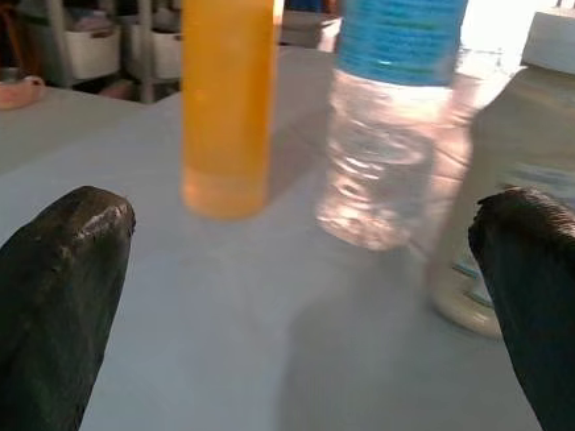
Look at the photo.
[request] The spot at x=412, y=136 is less than 50 cm from camera, true?
A) Yes
B) No
[reply] A)
[request] Farther one, the spot at x=356, y=107 or the spot at x=61, y=371?
A) the spot at x=356, y=107
B) the spot at x=61, y=371
[reply] A)
[request] So is the spot at x=433, y=247 further from the camera than 10 cm, would you say?
A) Yes
B) No
[reply] A)
[request] Taking the spot at x=90, y=231 as the reference, how far behind it is the spot at x=431, y=94 in depth?
A) 36.6 cm
B) 24.4 cm
C) 16.3 cm
[reply] C)
[request] Is it more than 4 cm from the camera to the spot at x=112, y=306?
A) Yes
B) No
[reply] A)
[request] How far is the spot at x=356, y=107 from the spot at x=90, y=231?
A) 57.5 cm
B) 19.9 cm
C) 33.9 cm
D) 11.7 cm
[reply] B)
